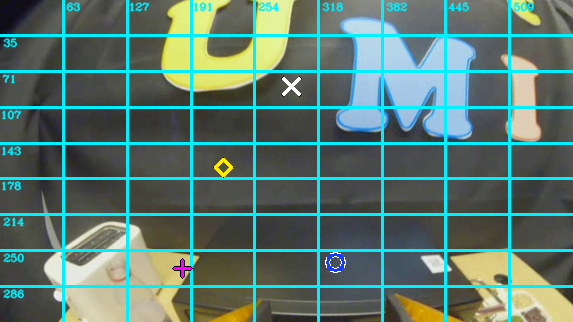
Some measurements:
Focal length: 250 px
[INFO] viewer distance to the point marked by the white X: 19.8 in
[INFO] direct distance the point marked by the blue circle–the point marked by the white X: 15.6 in
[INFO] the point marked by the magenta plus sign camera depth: 20.7 in
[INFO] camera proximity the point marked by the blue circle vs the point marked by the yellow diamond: the point marked by the blue circle
